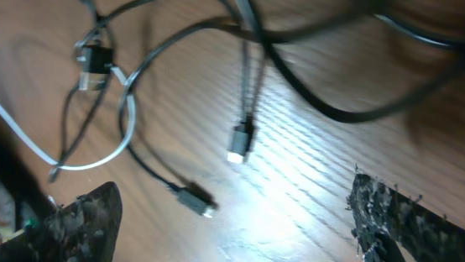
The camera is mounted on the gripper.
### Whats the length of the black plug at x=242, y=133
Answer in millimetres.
about 28 millimetres

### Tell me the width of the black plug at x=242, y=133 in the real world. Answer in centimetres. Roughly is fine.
about 1 centimetre

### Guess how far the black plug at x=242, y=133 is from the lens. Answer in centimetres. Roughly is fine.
about 15 centimetres

